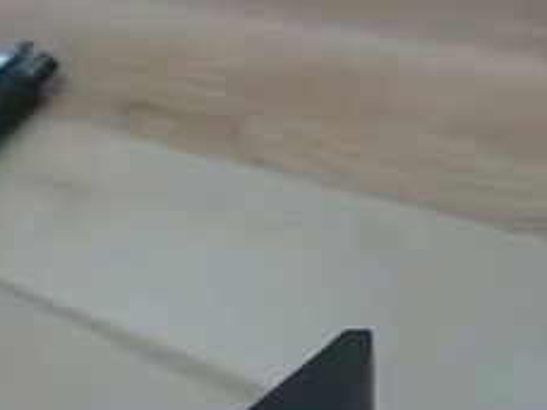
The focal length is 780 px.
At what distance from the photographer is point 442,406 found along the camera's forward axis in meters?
0.13

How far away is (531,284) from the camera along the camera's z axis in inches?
5.28

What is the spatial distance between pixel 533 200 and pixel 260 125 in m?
0.07

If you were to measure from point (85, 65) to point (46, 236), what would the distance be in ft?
0.19

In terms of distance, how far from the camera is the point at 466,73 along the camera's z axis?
0.17 metres

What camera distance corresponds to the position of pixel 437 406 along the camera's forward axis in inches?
5.01

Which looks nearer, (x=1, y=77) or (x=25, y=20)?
(x=1, y=77)

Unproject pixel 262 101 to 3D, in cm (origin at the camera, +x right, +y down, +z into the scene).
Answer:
(-0.2, -2.5, 19.0)

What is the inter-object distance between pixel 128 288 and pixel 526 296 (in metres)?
0.08

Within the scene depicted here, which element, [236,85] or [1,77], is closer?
[236,85]

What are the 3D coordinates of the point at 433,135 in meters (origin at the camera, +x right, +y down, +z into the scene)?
(0.034, -0.015, 0.164)

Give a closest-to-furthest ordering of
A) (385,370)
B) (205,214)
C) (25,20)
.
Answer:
(385,370)
(205,214)
(25,20)

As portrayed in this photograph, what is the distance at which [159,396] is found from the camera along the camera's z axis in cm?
14.9

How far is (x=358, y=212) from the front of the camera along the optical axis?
159 mm

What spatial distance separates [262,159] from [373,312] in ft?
0.17

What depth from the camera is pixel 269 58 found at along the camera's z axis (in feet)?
0.65

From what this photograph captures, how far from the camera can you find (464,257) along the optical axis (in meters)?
0.14

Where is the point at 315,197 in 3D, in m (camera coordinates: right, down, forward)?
(0.009, -0.001, 0.165)

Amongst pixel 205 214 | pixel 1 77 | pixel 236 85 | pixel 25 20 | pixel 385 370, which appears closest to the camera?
pixel 385 370

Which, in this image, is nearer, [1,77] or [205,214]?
[205,214]

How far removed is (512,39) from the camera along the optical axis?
17.3 cm

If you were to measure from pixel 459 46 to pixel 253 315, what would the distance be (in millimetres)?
78
